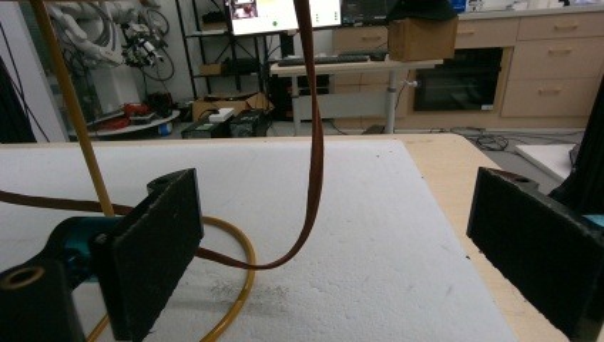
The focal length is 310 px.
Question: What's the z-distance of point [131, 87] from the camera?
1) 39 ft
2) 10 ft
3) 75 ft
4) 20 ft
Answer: 2) 10 ft

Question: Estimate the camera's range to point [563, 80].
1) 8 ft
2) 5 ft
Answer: 1) 8 ft

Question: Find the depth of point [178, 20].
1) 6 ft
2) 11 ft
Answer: 2) 11 ft

